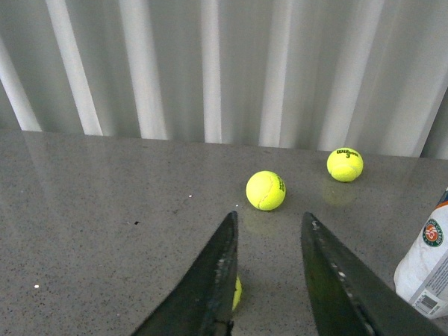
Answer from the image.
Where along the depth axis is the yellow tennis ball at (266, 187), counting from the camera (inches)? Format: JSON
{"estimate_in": 19.2}
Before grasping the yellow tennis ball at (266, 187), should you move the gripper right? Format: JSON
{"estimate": true}
